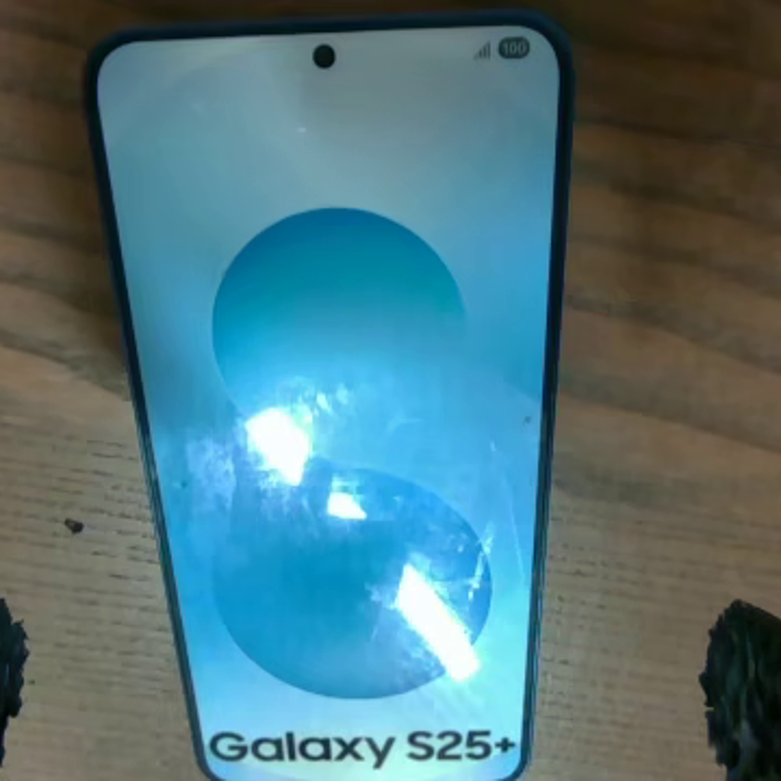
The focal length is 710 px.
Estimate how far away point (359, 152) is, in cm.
10.9
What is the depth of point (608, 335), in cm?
13.0
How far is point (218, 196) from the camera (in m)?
0.11
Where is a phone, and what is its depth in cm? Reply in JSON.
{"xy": [333, 155], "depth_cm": 11.0}
